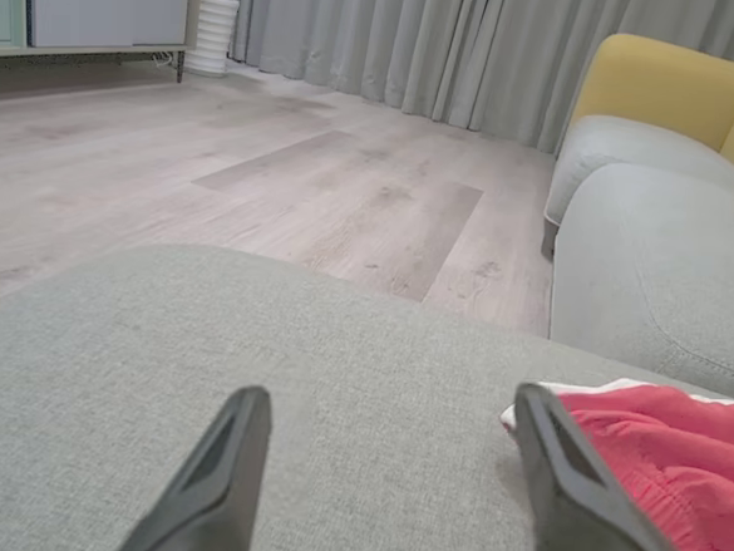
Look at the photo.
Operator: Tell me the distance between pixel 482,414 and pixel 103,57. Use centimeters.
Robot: Roughly 311.6 centimeters in a straight line.
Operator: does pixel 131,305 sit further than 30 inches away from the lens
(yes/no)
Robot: no
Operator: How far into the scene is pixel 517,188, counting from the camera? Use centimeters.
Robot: That's 251.3 centimeters.
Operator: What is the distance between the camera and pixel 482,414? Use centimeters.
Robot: That's 30.8 centimeters.
